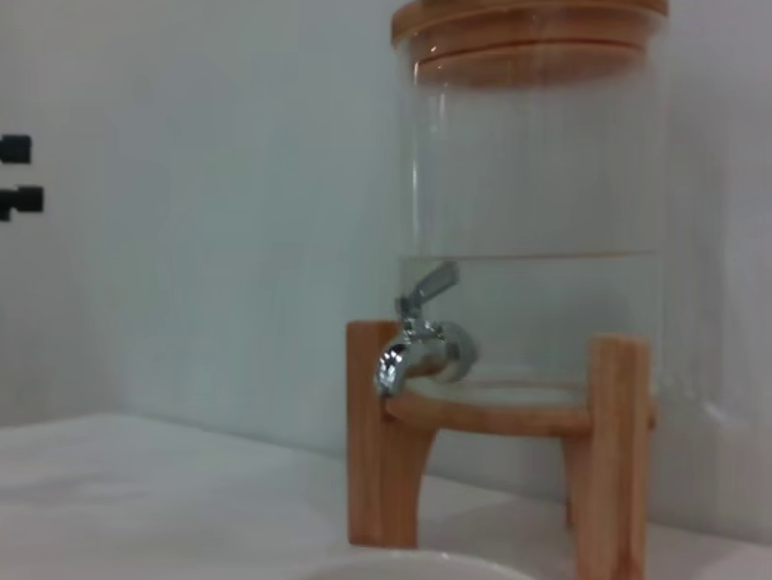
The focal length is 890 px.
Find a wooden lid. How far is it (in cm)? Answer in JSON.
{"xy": [532, 15], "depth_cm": 45.8}
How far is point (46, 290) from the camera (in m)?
1.18
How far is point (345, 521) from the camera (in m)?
0.64
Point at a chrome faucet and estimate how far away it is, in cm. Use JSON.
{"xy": [417, 340], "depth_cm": 47.8}
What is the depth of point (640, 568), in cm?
45.0
